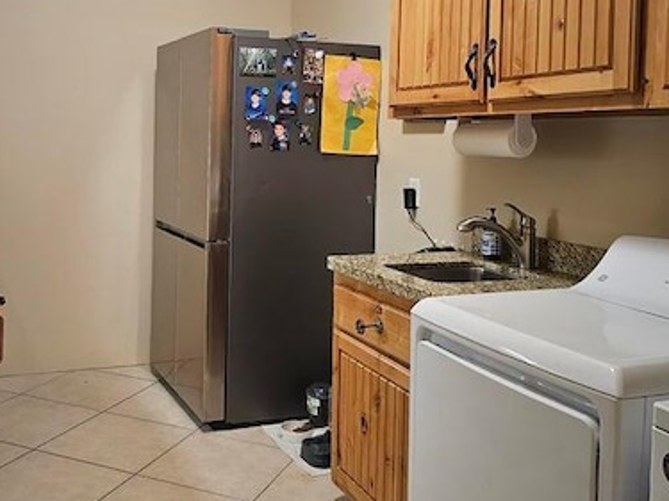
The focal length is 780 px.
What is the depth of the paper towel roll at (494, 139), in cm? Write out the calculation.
Endpoints: (451, 136), (537, 136)
Physical size: about 26.0 cm
Size in the image = 537 - 451 = 86 px
Depth = focal length * physical size / size in the image = 780 * 26.0 / 86 = 235.8 cm
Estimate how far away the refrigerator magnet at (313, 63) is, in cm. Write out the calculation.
Endpoints: (313, 47), (311, 83)
Physical size: about 15.6 cm
Size in the image = sqrt((313 - 311)^2 + (83 - 47)^2) = 36 px
Depth = focal length * physical size / size in the image = 780 * 15.6 / 36 = 338.0 cm
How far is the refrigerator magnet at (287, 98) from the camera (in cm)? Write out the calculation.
Endpoints: (287, 81), (287, 116)
Physical size: about 15.1 cm
Size in the image = 116 - 81 = 35 px
Depth = focal length * physical size / size in the image = 780 * 15.1 / 35 = 336.5 cm
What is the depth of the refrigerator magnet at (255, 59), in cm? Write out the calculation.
Endpoints: (238, 61), (276, 61)
Physical size: about 16.0 cm
Size in the image = 276 - 238 = 38 px
Depth = focal length * physical size / size in the image = 780 * 16.0 / 38 = 328.4 cm
